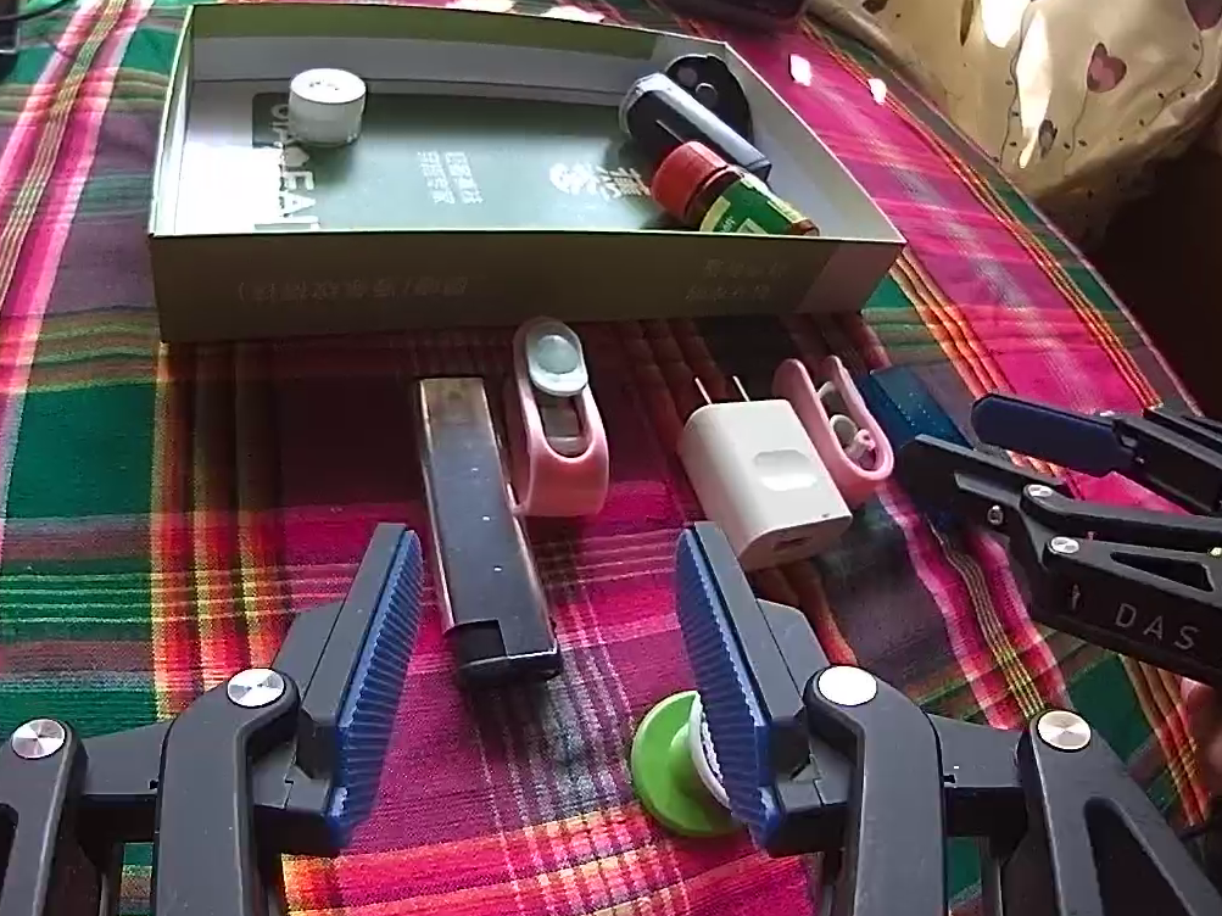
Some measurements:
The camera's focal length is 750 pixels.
<question>If the goal is to get the white round cap at (327, 106) nearer the photo's vertical midline, should I tap its left or right side?
1. left
2. right</question>
<answer>1</answer>
<question>Which sideways nudge to the long black rectangular lighter at (485, 519) is the risky one with the red cap at (685, 178) nearby, left or right from the camera's view?
1. left
2. right</question>
<answer>2</answer>
<question>Suppose the wrist-camera picture is spun 180 degrees. Of the white round cap at (327, 106) or the long black rectangular lighter at (485, 519), which ends up closer to the image's bottom?
1. the white round cap
2. the long black rectangular lighter</question>
<answer>1</answer>
<question>Of the statements the long black rectangular lighter at (485, 519) is nearer or the red cap at (685, 178) is nearer, regarding closeness to the lens, which one holds?
1. the red cap is nearer
2. the long black rectangular lighter is nearer</question>
<answer>2</answer>
<question>Would the long black rectangular lighter at (485, 519) need a longer hook than the red cap at (685, 178) to pull it in to the camera?
1. no
2. yes</question>
<answer>1</answer>
